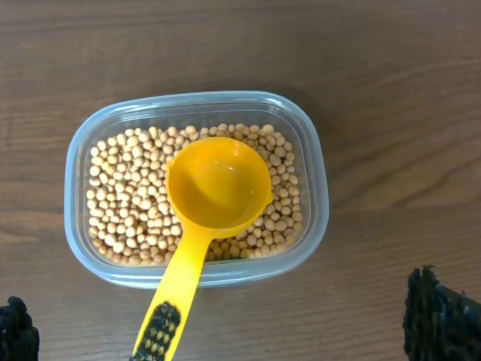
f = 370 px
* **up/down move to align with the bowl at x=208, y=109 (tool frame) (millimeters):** 19 up
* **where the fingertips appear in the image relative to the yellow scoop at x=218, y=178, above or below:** below
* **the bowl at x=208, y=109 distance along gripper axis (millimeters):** 175
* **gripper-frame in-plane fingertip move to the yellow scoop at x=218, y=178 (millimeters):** 7 right, then 22 down
